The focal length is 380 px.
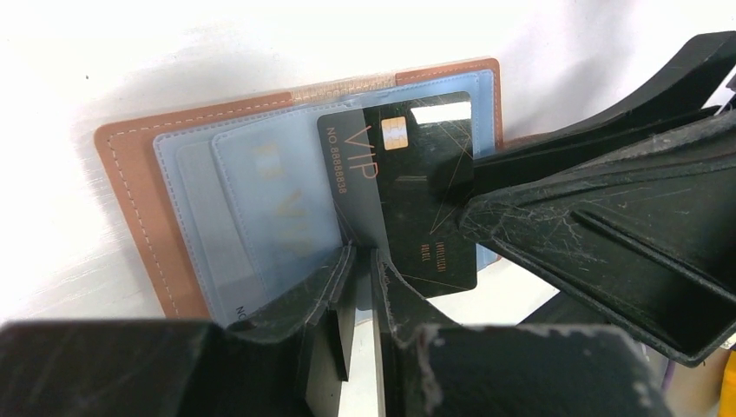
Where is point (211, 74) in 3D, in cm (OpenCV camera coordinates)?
(-4.9, -4.2, 11.4)

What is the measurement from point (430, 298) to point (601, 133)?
10.7 cm

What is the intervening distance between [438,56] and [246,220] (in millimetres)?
102

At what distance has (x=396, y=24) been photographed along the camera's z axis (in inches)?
5.62

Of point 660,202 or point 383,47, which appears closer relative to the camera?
point 660,202

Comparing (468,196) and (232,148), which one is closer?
(232,148)

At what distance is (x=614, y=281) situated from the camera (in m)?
0.122

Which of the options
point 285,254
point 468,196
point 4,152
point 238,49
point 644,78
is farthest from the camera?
point 644,78

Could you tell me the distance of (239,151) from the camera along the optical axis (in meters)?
0.121

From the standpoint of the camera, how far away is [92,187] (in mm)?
105

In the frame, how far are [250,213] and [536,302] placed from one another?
202 millimetres

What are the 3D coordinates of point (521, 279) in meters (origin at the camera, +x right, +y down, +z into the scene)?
(0.092, 0.041, 0.232)

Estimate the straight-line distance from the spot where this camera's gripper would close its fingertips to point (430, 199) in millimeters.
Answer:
38

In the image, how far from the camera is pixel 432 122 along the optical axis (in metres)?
0.150

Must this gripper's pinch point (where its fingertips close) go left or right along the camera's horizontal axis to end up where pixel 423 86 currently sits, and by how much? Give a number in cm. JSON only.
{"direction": "right", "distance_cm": 2.5}

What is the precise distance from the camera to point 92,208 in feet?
0.349

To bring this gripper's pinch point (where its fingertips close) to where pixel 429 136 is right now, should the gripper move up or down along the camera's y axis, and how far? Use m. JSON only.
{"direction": "up", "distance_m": 0.047}

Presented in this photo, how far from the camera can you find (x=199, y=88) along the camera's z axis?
11.3 cm

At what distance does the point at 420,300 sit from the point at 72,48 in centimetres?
10.9

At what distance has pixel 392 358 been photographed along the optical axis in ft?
0.141

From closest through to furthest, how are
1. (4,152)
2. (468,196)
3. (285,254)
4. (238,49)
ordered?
(4,152), (238,49), (285,254), (468,196)

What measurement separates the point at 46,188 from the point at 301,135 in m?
0.073

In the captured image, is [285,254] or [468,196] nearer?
[285,254]

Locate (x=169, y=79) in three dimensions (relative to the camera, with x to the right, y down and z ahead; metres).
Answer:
(-0.059, -0.039, 0.109)

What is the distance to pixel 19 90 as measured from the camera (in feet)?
0.304

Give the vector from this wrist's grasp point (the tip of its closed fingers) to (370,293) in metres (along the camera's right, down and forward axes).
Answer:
(0.003, 0.018, 0.015)

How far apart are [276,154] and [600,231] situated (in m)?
0.108
